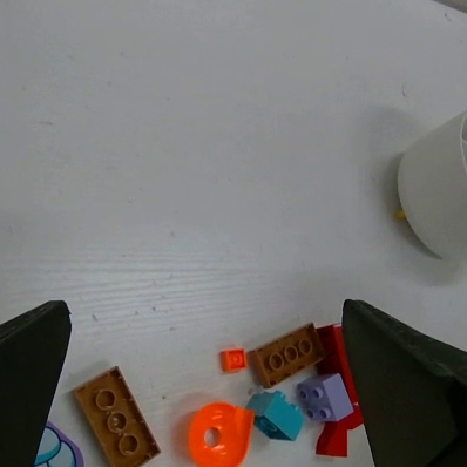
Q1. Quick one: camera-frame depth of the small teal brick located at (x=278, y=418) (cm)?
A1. 32.4 centimeters

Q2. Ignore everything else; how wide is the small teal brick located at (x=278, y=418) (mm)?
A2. 43 millimeters

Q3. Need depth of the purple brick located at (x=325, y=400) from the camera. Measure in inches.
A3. 13.8 inches

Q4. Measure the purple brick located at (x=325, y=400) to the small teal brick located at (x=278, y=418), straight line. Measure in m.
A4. 0.048 meters

